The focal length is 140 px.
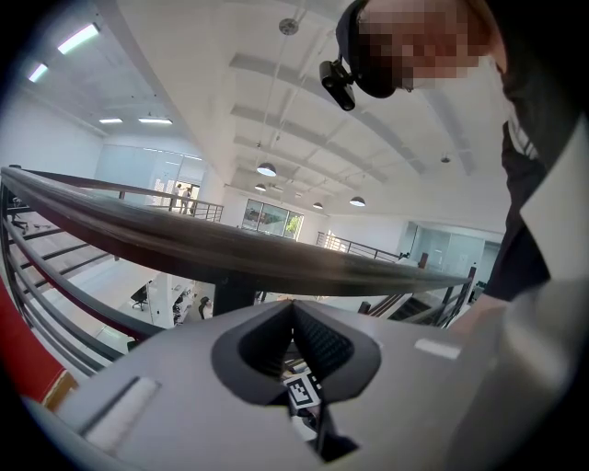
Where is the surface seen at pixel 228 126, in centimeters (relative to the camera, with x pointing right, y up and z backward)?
(-178.7, 303.9, -310.5)

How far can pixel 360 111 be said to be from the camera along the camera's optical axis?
6.904 ft

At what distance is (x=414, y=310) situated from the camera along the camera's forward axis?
250.8cm

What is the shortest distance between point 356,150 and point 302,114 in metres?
1.82

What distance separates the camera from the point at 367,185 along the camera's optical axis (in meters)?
4.91

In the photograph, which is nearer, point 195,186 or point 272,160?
point 195,186

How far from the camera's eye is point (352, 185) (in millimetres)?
5247

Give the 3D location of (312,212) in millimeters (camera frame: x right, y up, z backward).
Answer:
(1011, 1208, -7123)

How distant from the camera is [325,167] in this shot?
481.0cm

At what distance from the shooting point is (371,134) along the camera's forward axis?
2.65 m

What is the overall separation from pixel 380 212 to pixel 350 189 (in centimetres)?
192.4

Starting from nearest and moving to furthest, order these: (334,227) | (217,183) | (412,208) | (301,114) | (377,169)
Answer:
(301,114) < (412,208) < (377,169) < (217,183) < (334,227)

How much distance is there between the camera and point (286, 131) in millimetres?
3147

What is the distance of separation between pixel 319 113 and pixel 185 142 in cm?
402.8

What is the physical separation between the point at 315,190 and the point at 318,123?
13.547ft

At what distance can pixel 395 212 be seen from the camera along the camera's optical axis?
3.79 m

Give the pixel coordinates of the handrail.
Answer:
(231,253)

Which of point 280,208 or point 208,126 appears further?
point 280,208
